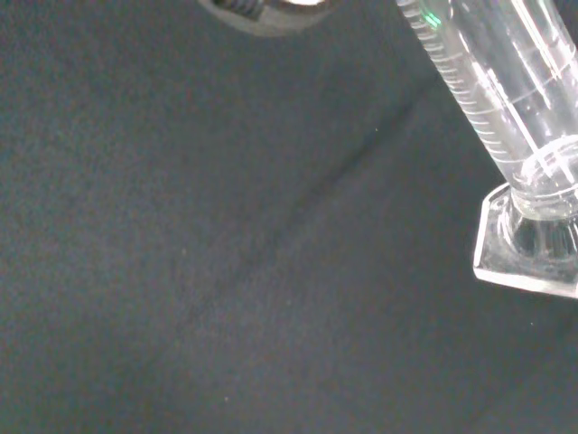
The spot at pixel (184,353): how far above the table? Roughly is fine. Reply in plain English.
Relative to the table, the height of the spot at pixel (184,353) is 0 cm.
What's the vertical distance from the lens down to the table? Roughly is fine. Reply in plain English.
The camera is 29 cm above the table.
